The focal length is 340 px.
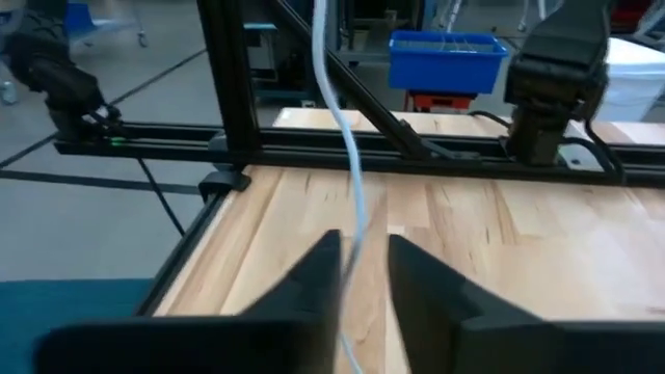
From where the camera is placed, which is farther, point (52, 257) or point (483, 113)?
point (52, 257)

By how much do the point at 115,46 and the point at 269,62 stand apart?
2608 millimetres

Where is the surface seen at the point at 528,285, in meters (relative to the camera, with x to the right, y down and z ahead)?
(0.165, 0.081, 0.283)

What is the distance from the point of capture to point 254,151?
0.436 m

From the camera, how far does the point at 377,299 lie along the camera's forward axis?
0.901ft

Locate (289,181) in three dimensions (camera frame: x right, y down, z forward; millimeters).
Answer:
(-54, -10, 412)

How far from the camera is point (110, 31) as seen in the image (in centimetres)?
391.7

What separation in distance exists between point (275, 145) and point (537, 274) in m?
0.334

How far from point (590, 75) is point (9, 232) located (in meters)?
1.991

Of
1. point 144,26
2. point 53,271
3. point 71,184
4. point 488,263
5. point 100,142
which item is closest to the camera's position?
point 488,263

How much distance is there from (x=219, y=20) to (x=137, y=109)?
2.449m

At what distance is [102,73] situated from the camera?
9.859 feet

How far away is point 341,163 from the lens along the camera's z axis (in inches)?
16.75

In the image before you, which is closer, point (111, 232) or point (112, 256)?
point (112, 256)

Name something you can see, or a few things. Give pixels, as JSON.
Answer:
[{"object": "cord", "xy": [338, 114]}]

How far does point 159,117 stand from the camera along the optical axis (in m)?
2.262

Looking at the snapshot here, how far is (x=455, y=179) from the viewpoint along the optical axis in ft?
1.340

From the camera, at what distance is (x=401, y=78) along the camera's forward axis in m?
1.746
